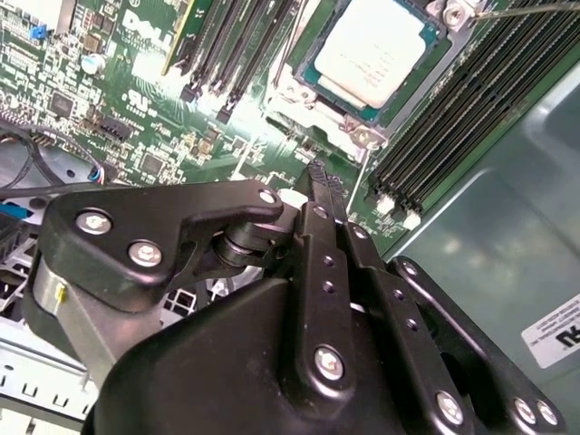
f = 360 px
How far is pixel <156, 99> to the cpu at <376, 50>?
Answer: Around 0.120 metres, point to point.
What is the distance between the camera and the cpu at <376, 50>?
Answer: Close to 0.173 metres.
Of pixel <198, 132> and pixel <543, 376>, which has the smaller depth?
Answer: That would be pixel <543, 376>.
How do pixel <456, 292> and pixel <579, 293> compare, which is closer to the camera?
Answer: Closer: pixel <579, 293>
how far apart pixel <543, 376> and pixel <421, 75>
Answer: Looks like 0.144 metres.
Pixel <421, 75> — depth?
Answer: The depth is 0.185 metres.
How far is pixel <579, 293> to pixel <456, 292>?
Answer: 0.057 metres or so.
